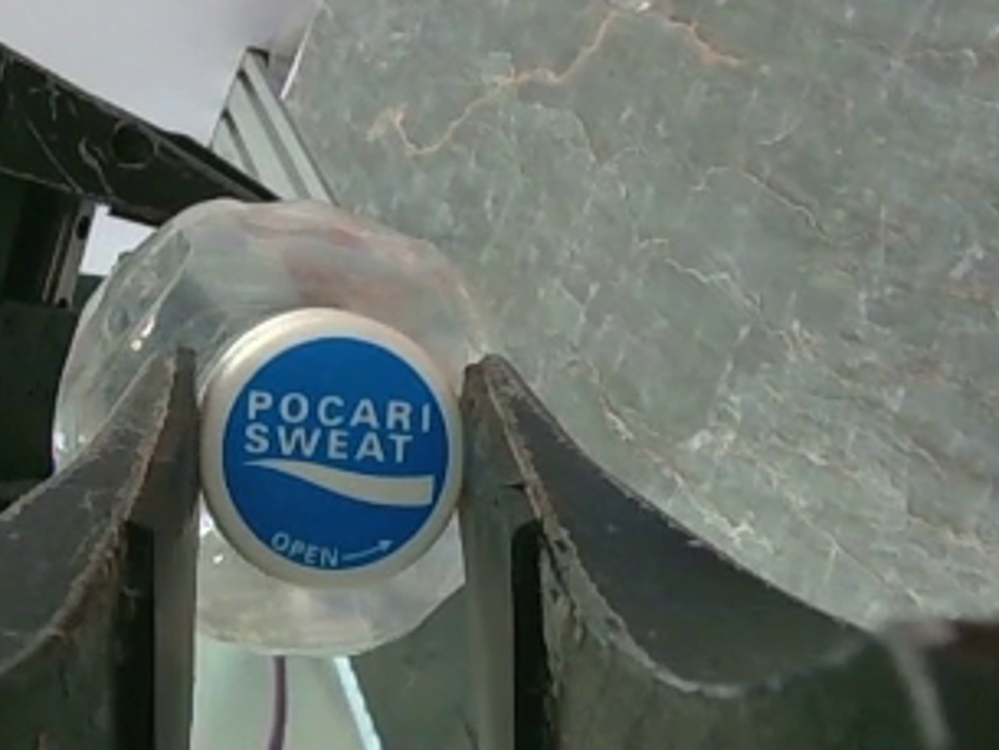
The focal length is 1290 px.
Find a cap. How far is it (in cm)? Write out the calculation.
Position in the image: (329, 407)
Endpoints: (330, 309), (330, 584)
Size in pixels = 584 − 309 = 275 px
Physical size ≈ 2.9 cm
Depth = focal length × physical size / size in pixels = 1290 × 2.9 / 275 = 13.6 cm
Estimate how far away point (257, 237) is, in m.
0.177
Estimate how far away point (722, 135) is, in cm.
40.6
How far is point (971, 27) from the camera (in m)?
0.328
